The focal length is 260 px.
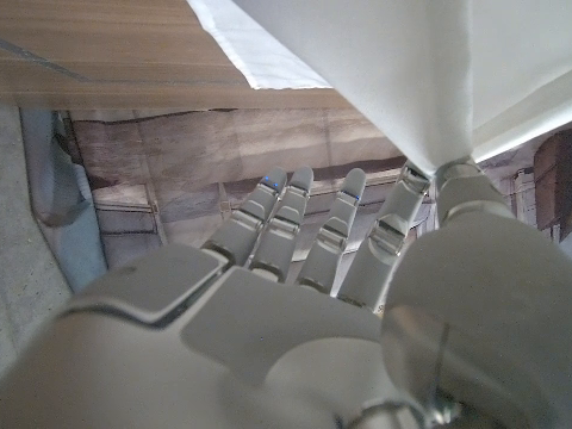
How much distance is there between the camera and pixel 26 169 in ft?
2.101

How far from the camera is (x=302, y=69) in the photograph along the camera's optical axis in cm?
39.7

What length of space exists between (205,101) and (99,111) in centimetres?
25.6

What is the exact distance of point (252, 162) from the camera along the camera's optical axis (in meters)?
0.730

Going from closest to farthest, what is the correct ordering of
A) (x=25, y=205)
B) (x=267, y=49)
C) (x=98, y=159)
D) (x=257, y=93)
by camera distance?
(x=267, y=49)
(x=257, y=93)
(x=25, y=205)
(x=98, y=159)

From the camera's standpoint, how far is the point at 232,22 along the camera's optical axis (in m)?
0.258

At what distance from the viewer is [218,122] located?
71.5 centimetres

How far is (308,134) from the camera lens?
2.398 feet

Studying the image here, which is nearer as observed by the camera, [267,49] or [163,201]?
[267,49]

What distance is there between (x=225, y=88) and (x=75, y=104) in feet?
1.078

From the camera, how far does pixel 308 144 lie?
2.408 ft

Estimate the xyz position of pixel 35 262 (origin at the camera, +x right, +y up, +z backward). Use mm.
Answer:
(-510, -95, -633)

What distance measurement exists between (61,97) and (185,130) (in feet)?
0.751

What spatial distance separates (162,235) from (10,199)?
274mm

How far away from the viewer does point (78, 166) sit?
2.250 ft

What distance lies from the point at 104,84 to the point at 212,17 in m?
0.294

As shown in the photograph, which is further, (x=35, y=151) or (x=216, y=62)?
(x=35, y=151)

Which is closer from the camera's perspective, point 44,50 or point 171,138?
point 44,50

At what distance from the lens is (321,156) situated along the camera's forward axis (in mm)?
741

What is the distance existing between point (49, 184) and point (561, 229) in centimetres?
157.3

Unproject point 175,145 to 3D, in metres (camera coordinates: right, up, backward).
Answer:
(-0.270, 0.159, -0.727)

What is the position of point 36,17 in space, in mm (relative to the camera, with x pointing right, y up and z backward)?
(-199, 148, -256)

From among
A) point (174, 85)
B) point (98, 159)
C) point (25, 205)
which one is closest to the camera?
point (174, 85)
